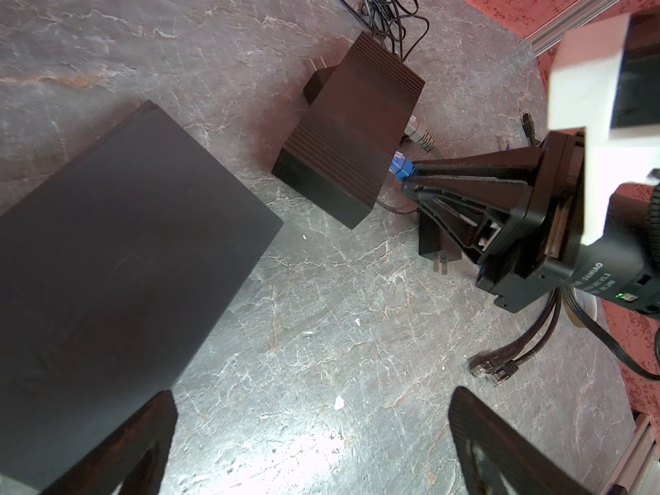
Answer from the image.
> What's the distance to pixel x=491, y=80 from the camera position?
Roughly 473 mm.
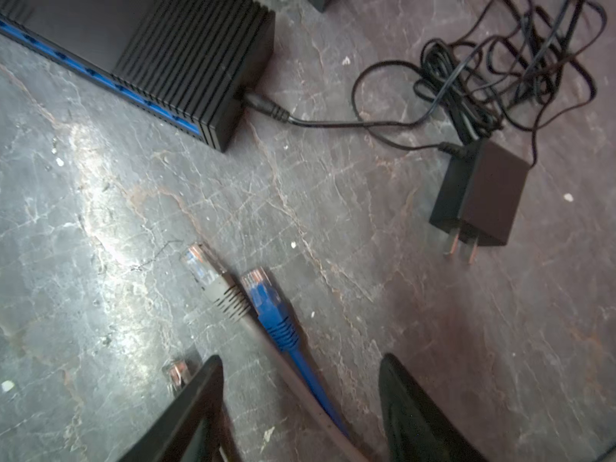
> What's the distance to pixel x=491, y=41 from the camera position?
Roughly 185 mm.
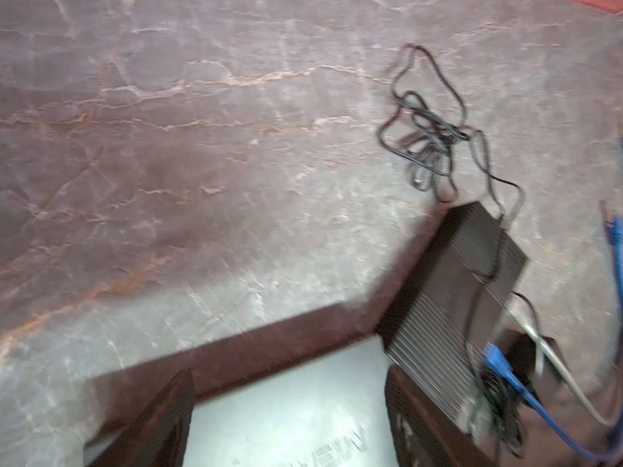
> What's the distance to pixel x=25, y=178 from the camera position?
Roughly 122 mm.
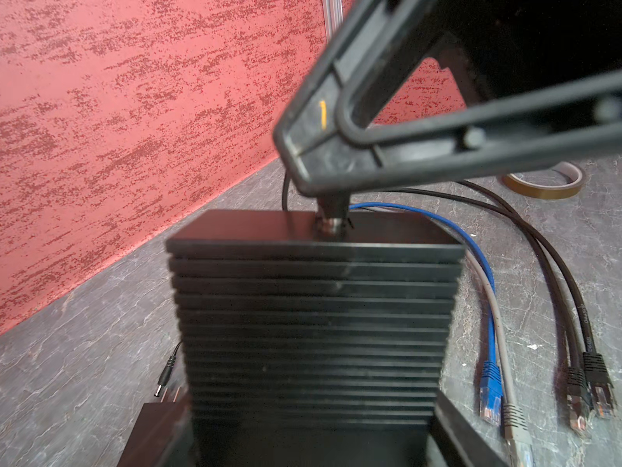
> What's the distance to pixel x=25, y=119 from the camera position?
Roughly 334 mm.
